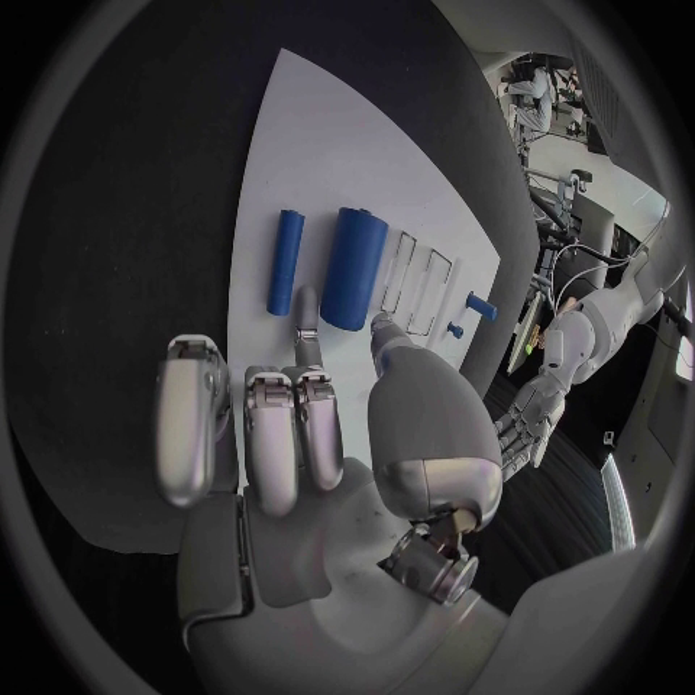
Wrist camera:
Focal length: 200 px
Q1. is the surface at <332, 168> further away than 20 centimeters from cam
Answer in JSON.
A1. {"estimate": false}

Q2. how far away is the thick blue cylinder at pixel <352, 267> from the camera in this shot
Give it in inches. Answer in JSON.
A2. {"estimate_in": 4.4}

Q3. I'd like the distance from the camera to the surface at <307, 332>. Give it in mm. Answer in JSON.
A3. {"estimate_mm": 128}

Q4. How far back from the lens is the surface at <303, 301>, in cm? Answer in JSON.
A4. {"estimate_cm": 12.8}

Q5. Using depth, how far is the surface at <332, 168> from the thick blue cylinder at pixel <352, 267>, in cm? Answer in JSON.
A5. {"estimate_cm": 5.7}

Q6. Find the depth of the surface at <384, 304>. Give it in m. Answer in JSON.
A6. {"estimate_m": 0.159}

